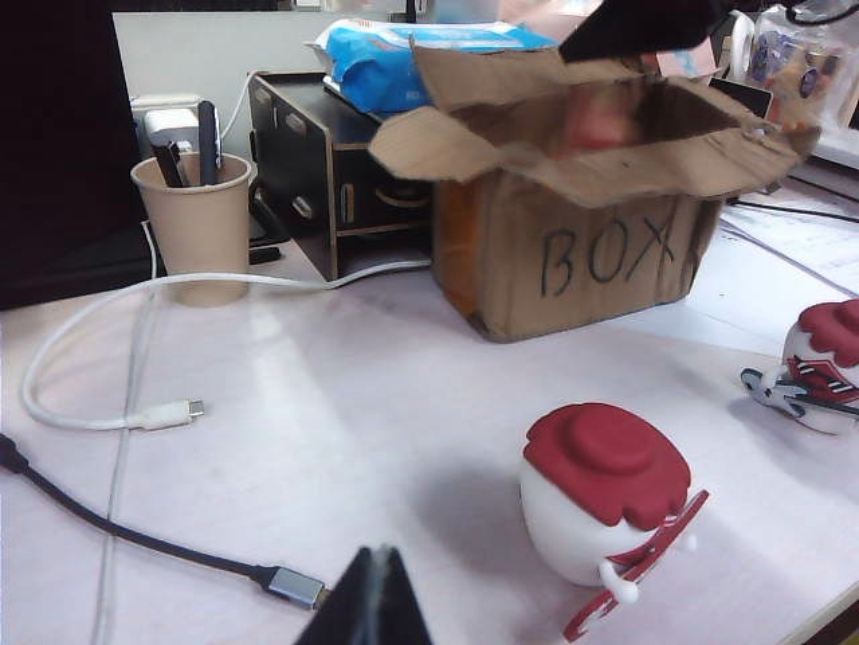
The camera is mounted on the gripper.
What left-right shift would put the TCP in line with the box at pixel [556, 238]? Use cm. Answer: right 8.1
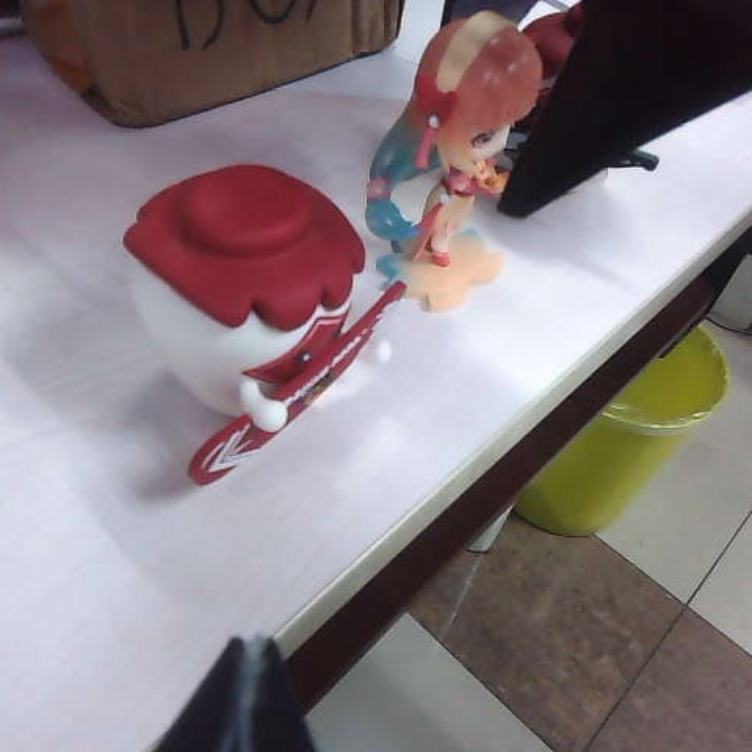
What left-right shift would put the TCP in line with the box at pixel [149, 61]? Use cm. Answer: left 7.3
